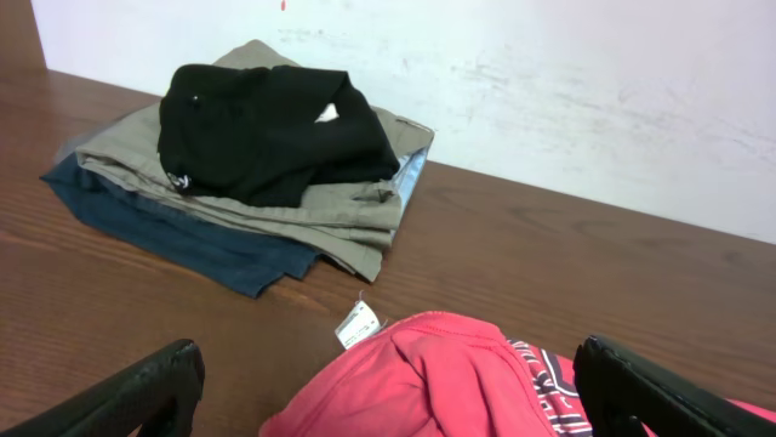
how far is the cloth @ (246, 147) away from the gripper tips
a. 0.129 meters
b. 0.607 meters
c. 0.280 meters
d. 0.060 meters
c
